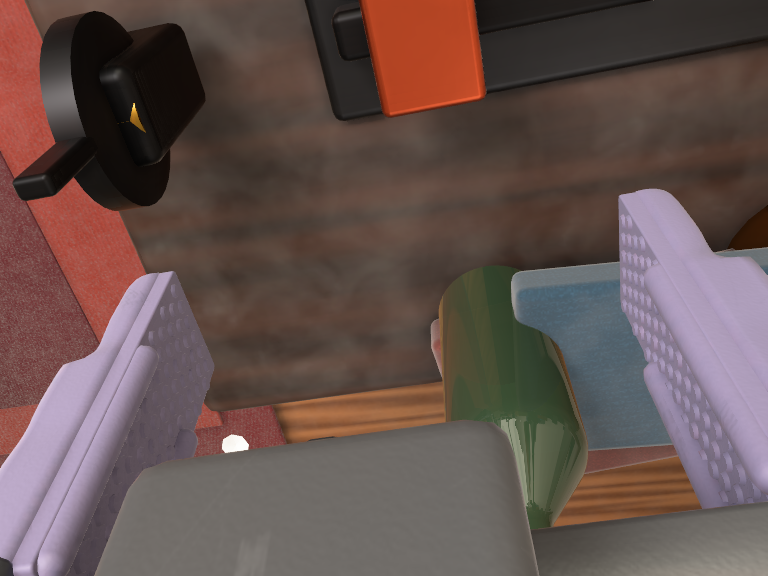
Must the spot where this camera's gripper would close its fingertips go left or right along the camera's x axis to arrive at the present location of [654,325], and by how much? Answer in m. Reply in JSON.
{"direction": "right", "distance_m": 0.046}

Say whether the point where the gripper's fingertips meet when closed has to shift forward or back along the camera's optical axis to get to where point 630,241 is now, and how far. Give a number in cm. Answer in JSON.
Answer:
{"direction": "back", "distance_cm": 1.8}

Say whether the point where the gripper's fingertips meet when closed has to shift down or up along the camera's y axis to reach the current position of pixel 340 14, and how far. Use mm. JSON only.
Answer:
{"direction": "up", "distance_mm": 162}

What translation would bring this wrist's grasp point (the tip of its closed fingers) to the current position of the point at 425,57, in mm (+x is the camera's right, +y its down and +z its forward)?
(19, -125, 228)

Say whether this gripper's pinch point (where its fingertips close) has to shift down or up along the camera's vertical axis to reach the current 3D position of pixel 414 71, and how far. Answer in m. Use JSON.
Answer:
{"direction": "up", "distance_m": 0.118}

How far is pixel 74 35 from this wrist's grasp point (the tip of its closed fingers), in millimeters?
270

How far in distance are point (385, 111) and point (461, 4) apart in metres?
0.070

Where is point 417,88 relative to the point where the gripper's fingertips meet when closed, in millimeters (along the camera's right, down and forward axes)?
(15, -110, 237)

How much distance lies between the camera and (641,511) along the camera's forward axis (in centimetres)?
192.4

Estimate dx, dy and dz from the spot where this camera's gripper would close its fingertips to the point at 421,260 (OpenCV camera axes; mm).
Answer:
(26, -22, 411)

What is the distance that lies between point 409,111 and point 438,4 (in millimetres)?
59

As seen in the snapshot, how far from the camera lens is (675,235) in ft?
0.418

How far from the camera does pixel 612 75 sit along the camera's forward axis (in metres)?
0.486

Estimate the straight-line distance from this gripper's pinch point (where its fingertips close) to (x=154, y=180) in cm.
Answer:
28.5

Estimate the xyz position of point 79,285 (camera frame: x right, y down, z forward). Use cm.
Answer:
(-66.1, -0.5, 154.4)

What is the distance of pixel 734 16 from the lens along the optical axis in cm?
45.2

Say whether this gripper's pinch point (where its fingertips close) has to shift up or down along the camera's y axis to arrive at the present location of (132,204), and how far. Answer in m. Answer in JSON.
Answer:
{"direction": "up", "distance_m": 0.044}

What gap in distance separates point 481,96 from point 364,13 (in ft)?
0.256

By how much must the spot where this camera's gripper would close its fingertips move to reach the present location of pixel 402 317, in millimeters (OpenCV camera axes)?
(12, 25, 441)

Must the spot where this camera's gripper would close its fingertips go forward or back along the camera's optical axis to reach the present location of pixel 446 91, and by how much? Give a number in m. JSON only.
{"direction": "forward", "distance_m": 0.237}
